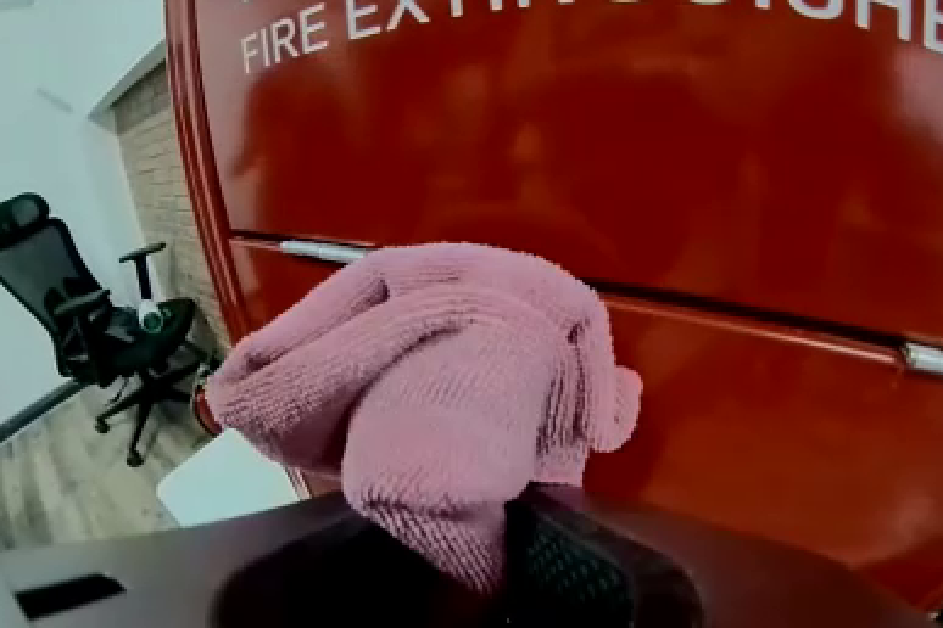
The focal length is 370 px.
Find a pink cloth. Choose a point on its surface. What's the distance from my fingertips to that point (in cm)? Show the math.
Where the fingertips would meet: at (450, 462), depth ≈ 10.7 cm
Pink cloth: at (442, 376), depth ≈ 6.2 cm
Forward = object depth − fingertip depth = 6.2 − 10.7 = -4.5 cm
Right of the fingertips ≈ 0.2 cm
Down from the fingertips ≈ -3.8 cm
Straight-line distance = √(forward² + right² + down²) = √((-4.5)² + 0.2² + (-3.8)²) = 5.9 cm
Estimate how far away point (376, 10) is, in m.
0.067
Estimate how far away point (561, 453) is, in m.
0.074
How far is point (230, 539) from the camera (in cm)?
4.5
